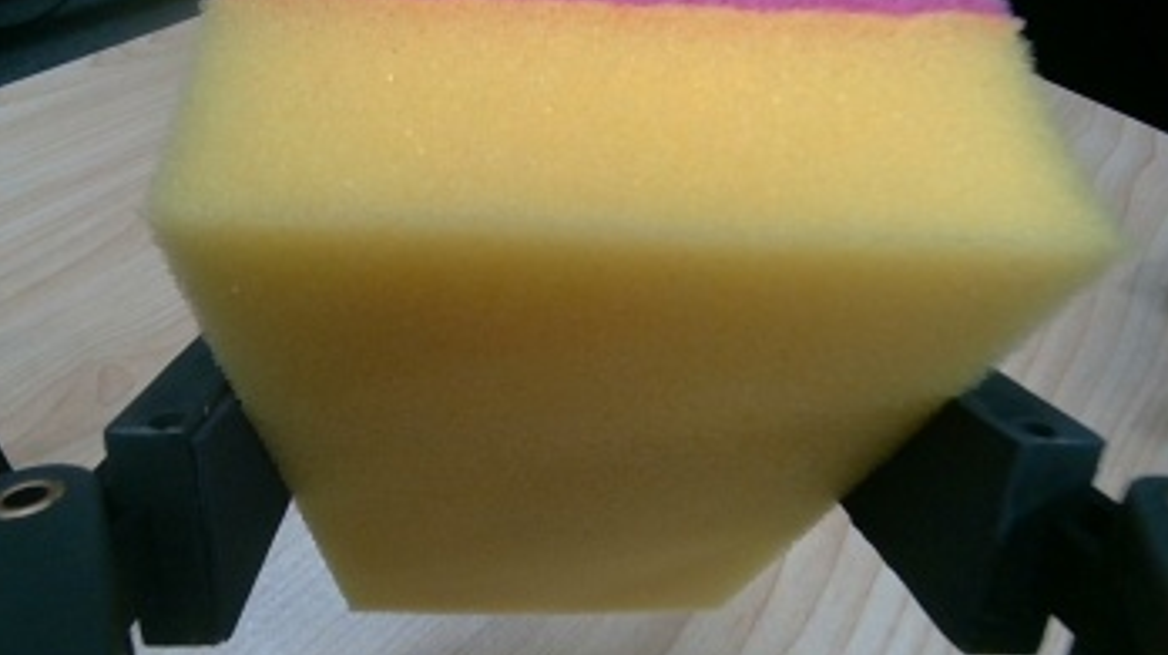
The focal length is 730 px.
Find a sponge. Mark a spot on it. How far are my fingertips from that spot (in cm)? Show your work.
Where the fingertips would meet: at (549, 347), depth ≈ 11.4 cm
Sponge: at (612, 233), depth ≈ 4.5 cm
Ahead = object depth − fingertip depth = 4.5 − 11.4 = -6.9 cm
Right of the fingertips ≈ -0.2 cm
Down from the fingertips ≈ -1.2 cm
Straight-line distance = √(ahead² + right² + down²) = √((-6.9)² + (-0.2)² + (-1.2)²) = 7.0 cm
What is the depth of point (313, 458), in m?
0.074
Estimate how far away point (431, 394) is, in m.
0.062
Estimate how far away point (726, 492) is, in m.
0.080
